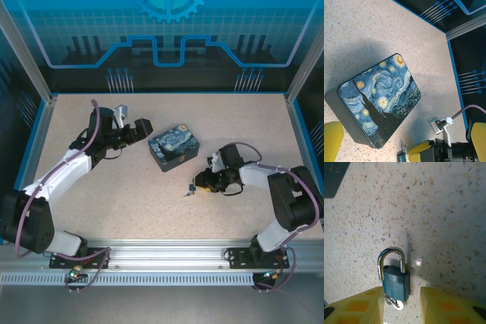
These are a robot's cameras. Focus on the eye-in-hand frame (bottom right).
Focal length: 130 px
### In the direction the gripper is pointing, how far off is the padlock seen at x=396, y=283? Reply in plain English.
I'd say 1.1 cm.

### Say whether the key seen at x=396, y=303 is less than 1 cm from the pincer tips. (Y/N)
N

### What's the left-right separation from the fingertips to the padlock seen at x=396, y=283? Reply in plain English.
Around 0.4 cm left.

